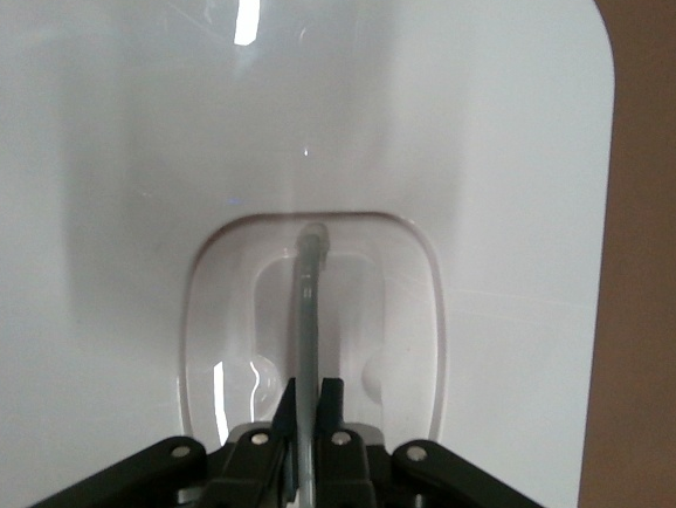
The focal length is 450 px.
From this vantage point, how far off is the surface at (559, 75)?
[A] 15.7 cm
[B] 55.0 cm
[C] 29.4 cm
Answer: [A]
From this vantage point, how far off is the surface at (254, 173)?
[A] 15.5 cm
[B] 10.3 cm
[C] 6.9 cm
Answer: [A]
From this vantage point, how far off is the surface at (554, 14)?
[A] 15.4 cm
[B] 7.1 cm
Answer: [A]
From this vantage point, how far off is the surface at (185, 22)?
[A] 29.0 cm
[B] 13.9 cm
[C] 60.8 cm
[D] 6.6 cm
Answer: [B]
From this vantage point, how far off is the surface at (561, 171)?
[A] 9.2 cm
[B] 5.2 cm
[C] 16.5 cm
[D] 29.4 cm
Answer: [C]
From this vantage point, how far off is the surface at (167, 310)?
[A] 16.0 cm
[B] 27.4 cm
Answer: [A]
